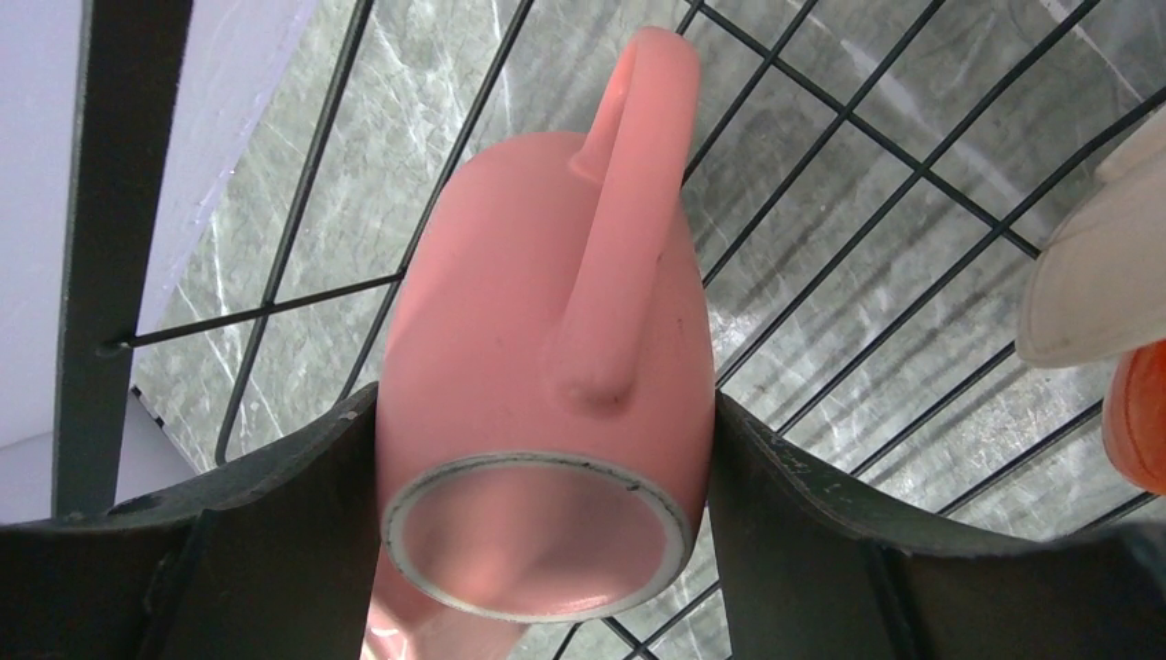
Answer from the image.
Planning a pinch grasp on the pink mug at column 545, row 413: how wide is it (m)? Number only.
0.061

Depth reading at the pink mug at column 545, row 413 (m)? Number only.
0.093

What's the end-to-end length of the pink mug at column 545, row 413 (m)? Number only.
0.103

